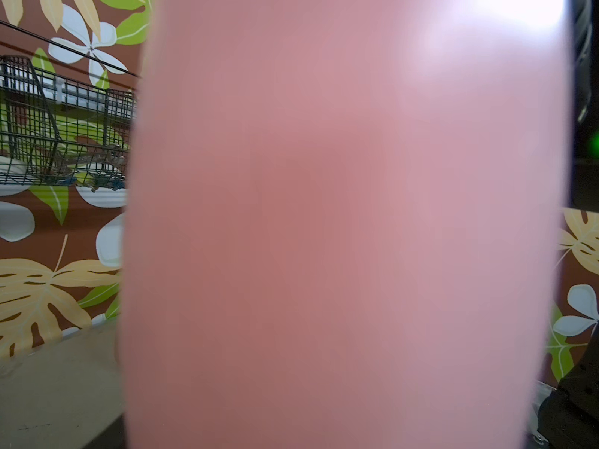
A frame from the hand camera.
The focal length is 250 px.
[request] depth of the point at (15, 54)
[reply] 13.7 in.
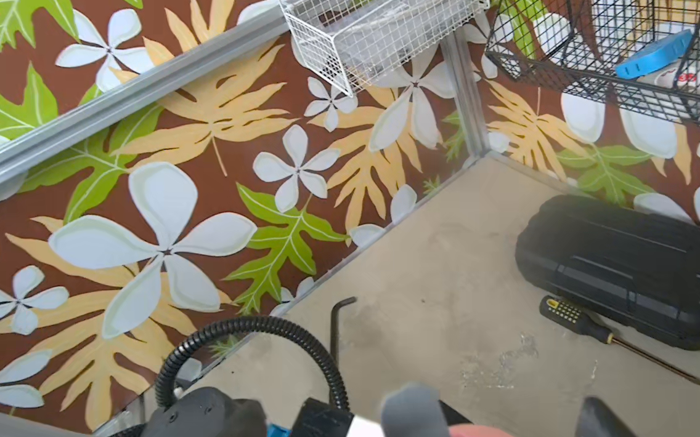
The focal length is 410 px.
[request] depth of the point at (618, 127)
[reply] 21.6 in.
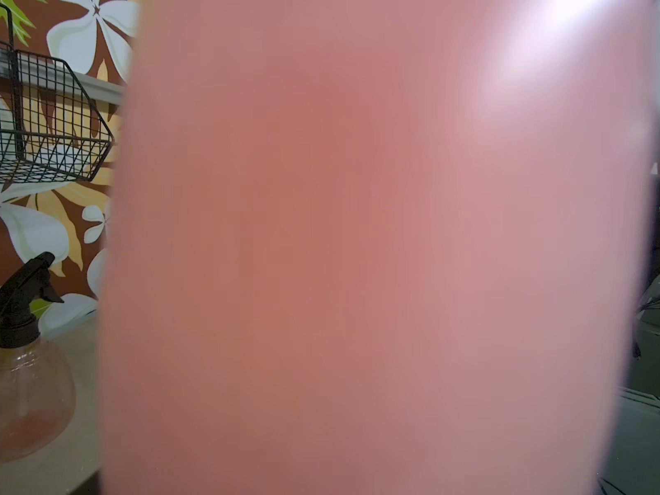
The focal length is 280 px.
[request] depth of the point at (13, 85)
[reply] 13.1 in.
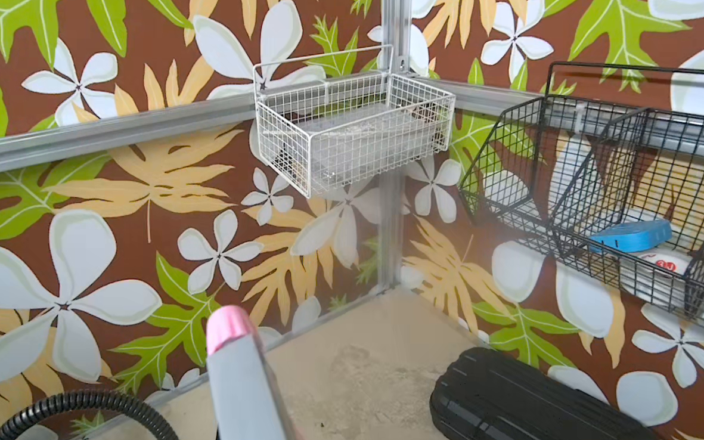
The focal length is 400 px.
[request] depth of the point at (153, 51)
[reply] 19.8 in.
